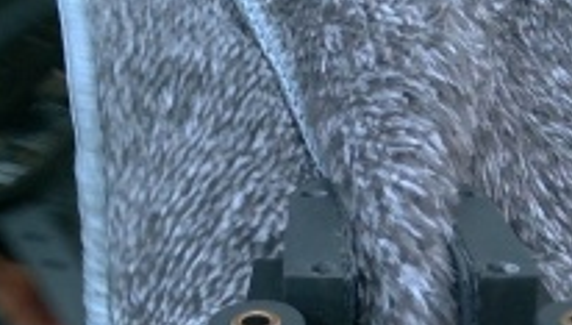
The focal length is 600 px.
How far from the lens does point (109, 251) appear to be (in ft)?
0.379

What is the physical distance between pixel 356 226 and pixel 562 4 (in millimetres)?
99

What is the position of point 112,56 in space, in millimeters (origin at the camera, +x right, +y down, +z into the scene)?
(-36, -22, 131)

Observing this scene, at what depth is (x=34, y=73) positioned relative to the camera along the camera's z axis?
15.0cm

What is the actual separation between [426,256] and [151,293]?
5.1 cm

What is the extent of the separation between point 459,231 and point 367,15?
0.169 feet

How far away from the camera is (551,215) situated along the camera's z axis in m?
0.116

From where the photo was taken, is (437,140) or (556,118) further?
(556,118)

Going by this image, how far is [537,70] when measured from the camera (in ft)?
0.450

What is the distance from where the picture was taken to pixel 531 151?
0.123 metres

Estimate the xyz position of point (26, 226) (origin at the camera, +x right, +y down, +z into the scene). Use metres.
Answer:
(-0.061, 0.015, 0.148)

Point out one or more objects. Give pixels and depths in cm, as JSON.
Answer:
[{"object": "cloth", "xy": [401, 109], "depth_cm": 10.0}]

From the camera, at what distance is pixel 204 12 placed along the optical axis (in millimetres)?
145

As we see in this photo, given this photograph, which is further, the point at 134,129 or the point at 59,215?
the point at 59,215

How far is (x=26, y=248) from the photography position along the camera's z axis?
0.477ft

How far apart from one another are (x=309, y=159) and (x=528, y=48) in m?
0.064

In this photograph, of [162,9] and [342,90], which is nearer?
[342,90]

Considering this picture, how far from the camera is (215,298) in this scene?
10.7cm
